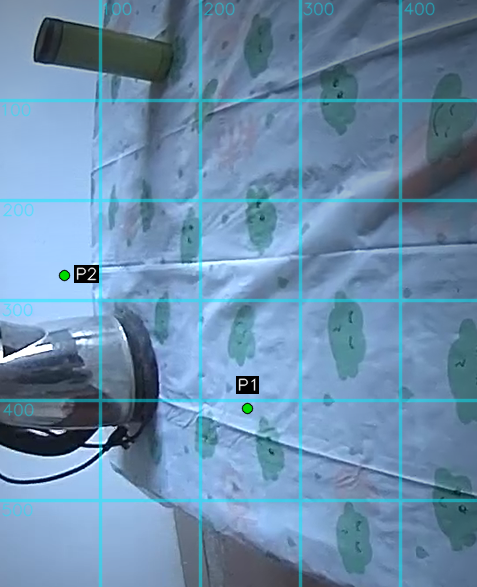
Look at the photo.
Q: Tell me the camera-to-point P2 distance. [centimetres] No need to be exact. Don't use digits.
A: one hundred ninety-eight centimetres
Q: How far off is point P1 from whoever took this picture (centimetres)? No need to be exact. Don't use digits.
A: fifty-six centimetres
